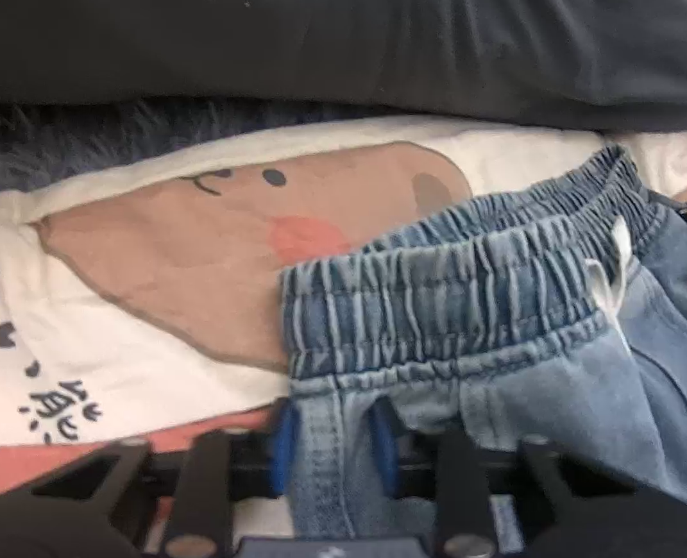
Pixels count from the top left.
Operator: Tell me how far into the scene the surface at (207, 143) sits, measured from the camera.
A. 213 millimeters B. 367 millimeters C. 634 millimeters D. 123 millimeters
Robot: A.
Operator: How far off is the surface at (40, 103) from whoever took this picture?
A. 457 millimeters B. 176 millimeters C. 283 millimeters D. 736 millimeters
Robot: B.
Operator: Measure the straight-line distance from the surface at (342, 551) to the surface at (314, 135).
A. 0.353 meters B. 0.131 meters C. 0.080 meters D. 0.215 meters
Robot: D.
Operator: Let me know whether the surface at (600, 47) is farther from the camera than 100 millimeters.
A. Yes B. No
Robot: A.
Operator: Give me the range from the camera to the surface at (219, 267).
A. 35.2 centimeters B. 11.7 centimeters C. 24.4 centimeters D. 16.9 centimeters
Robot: D.
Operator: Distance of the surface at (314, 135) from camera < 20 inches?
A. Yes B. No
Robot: A.
